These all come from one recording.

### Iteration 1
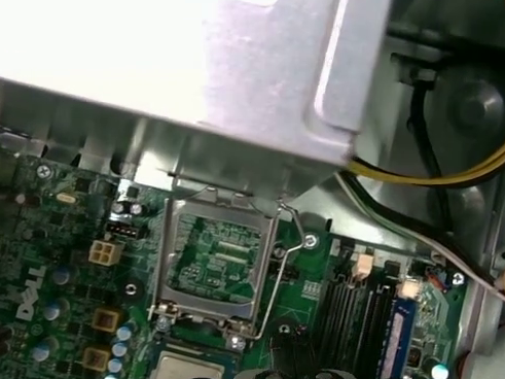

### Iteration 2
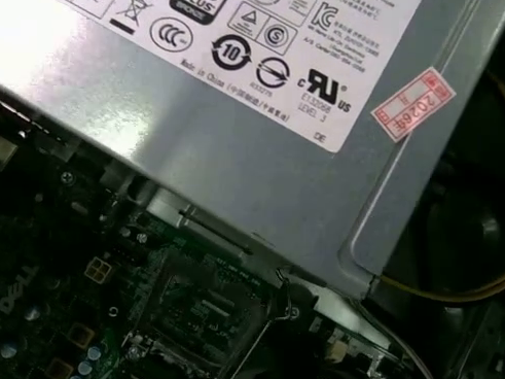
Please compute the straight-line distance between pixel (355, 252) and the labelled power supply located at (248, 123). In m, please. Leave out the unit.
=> 0.028
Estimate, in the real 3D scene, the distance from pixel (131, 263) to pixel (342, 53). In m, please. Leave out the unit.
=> 0.163
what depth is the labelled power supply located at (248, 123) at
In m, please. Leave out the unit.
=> 0.070
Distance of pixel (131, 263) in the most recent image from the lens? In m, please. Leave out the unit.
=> 0.203
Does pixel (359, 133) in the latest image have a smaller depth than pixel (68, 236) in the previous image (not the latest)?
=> Yes.
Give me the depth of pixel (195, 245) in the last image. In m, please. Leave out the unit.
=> 0.207
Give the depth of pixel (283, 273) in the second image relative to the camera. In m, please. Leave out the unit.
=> 0.210
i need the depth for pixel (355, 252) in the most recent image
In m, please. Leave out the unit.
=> 0.067
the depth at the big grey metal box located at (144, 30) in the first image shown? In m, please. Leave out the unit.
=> 0.057
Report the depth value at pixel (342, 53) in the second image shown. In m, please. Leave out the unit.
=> 0.072
